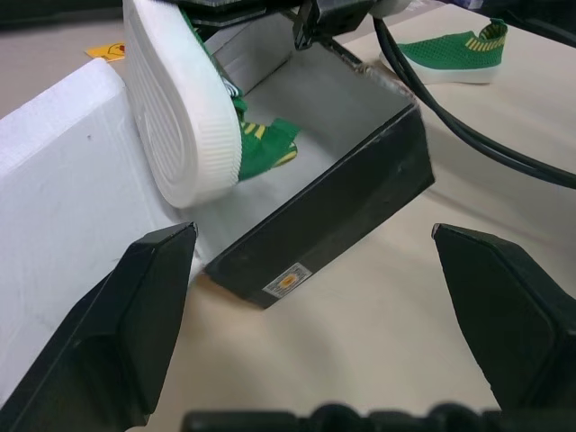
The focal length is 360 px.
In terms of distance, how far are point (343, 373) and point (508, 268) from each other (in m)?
0.15

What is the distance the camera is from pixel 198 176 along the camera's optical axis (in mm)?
130

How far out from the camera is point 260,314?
0.22m

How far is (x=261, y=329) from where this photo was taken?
8.31 inches

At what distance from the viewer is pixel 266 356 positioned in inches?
7.89

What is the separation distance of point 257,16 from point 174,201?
0.09 m

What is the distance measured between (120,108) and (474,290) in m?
0.22

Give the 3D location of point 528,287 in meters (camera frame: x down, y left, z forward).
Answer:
(0.013, -0.045, 0.066)

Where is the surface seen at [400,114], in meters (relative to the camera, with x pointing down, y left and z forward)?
(-0.043, -0.048, 0.151)

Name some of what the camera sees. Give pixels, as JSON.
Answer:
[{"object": "box", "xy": [351, 193]}]

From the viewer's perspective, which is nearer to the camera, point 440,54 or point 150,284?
point 150,284

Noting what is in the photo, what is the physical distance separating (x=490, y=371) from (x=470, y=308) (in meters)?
0.01

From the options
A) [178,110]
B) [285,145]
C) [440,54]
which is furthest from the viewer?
[440,54]

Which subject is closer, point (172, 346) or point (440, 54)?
point (172, 346)

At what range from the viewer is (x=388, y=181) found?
0.17 m

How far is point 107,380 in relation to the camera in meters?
0.06

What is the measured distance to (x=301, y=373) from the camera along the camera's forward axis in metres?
0.20

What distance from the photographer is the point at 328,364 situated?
0.20 m
